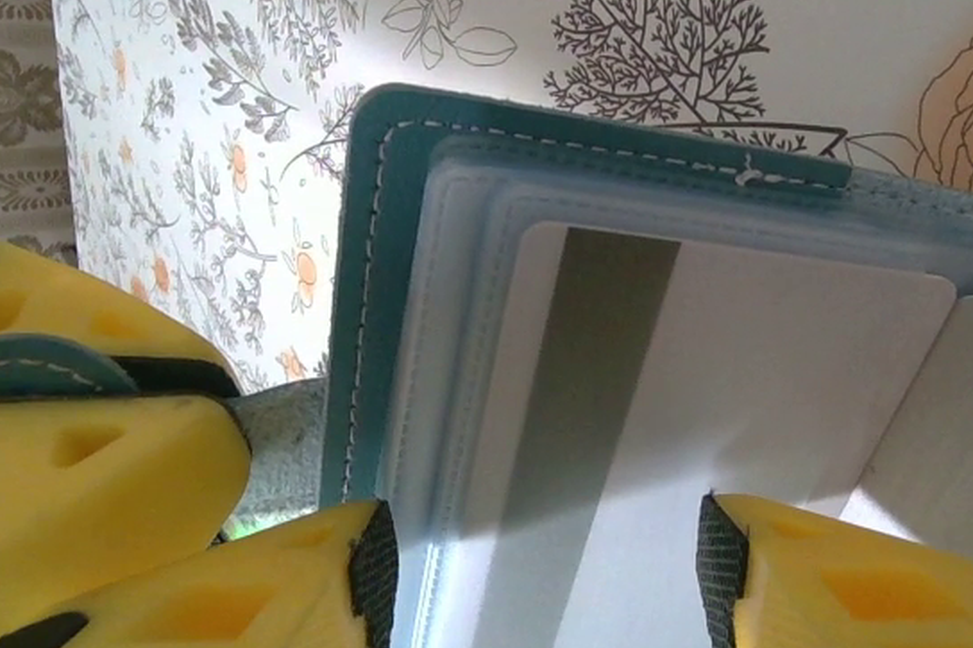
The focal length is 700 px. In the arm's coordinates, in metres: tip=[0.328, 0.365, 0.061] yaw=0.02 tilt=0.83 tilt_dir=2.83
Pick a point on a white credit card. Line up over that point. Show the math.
White credit card: at (678, 371)
Spot straight below the gripper: (548, 528)
Gap right in the picture ≈ 0.013 m
Gap up in the picture ≈ 0.024 m
Picture right, in the arm's axes = (cos(yaw), sin(yaw)) = (cos(0.02), sin(0.02)) = (1.000, 0.020)
Picture up, in the arm's axes = (-sin(yaw), cos(yaw)) = (-0.020, 1.000)
Move = gap right × picture right + gap up × picture up = 0.013 × (1.000, 0.020) + 0.024 × (-0.020, 1.000) = (0.013, 0.024) m
New position = tip + move = (0.328, 0.365) + (0.013, 0.024) = (0.341, 0.389) m
Distance to move = √(0.013² + 0.024²) = 0.027 m
Lined up already (within 0.02 m)? 0.027 ≥ 0.02, so no
